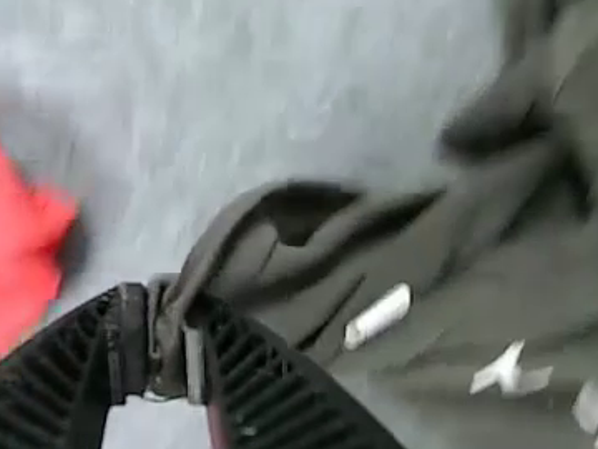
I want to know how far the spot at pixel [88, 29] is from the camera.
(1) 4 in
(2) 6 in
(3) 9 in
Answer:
3
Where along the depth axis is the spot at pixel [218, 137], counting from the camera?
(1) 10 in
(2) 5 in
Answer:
1
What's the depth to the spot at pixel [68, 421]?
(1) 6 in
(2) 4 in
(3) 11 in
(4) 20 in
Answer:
2
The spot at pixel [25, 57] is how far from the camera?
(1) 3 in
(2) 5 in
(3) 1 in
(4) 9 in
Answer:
4
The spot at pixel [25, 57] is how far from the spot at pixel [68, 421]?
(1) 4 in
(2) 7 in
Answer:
2
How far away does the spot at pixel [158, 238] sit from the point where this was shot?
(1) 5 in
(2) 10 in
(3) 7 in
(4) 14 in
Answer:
2
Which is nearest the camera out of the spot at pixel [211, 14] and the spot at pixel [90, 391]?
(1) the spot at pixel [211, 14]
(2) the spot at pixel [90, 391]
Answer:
2
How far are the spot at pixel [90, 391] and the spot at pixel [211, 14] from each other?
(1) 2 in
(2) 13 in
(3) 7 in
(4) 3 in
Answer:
3
